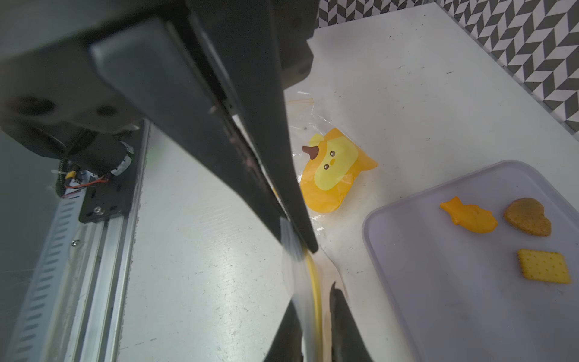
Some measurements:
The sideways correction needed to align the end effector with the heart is 30 centimeters to the right.
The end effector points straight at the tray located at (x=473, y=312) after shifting 20 centimeters to the right and 14 centimeters down.
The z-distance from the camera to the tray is 24 centimeters.
